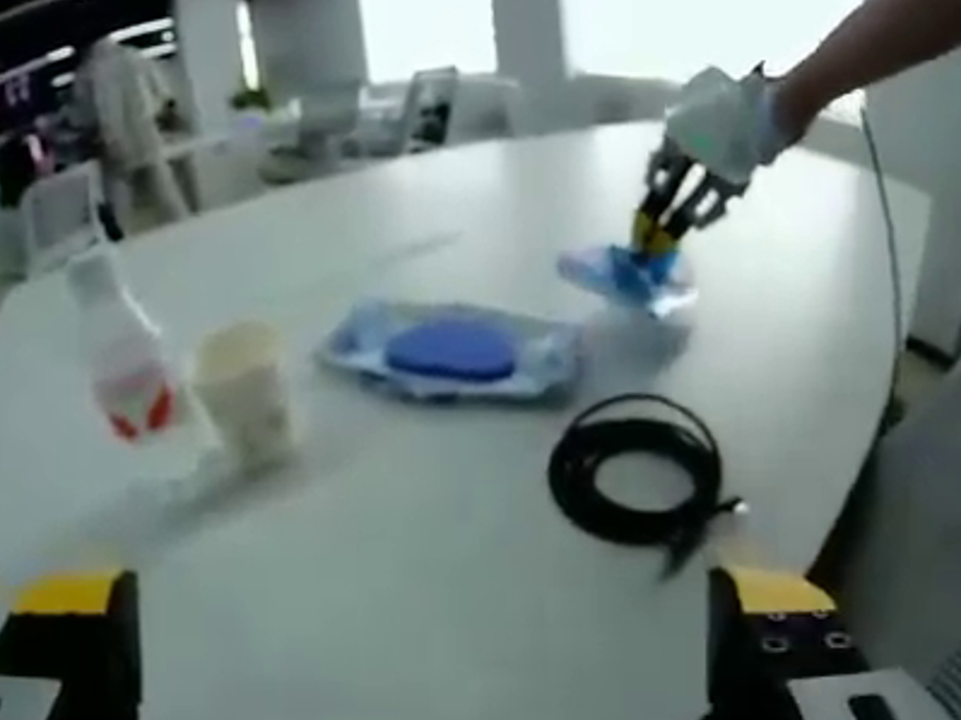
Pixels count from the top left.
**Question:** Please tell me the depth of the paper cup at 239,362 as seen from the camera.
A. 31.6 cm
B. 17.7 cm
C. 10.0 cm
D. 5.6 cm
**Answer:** A. 31.6 cm

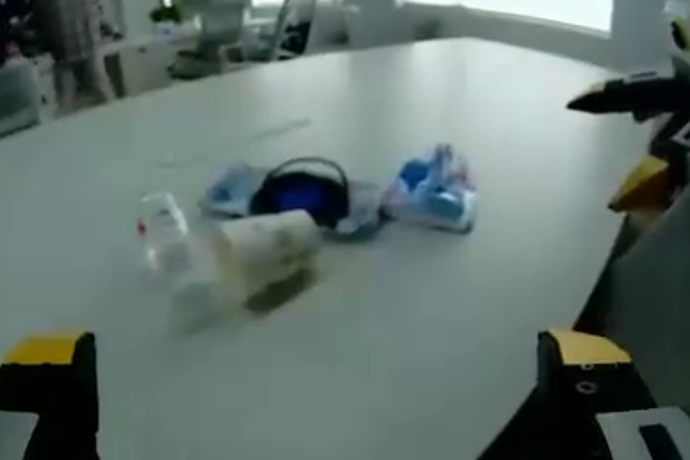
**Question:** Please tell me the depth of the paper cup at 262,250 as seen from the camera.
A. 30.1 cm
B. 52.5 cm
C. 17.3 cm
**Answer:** A. 30.1 cm

